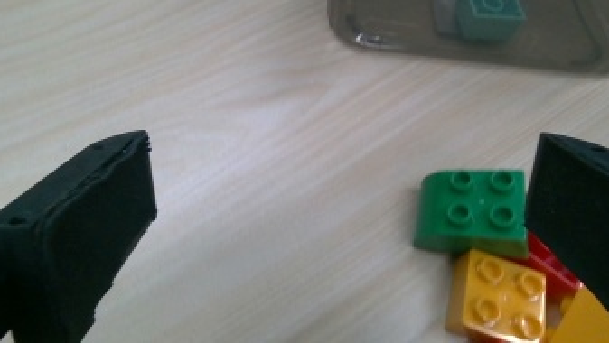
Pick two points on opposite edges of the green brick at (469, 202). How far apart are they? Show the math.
Real size: about 3.2 cm
Endpoints: (469, 170), (469, 246)
Size in pixels = 246 - 170 = 76 px
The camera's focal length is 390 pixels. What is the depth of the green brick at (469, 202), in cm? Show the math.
Depth = focal length * real size / size in pixels = 390 * 3.2 / 76 = 16.4 cm
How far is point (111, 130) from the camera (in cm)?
21.3
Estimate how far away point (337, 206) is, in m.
0.196
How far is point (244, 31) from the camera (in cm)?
26.0
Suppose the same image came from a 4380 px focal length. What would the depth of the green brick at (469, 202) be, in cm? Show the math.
Depth = focal length * real size / size in pixels = 4380 * 3.2 / 76 = 184.4 cm
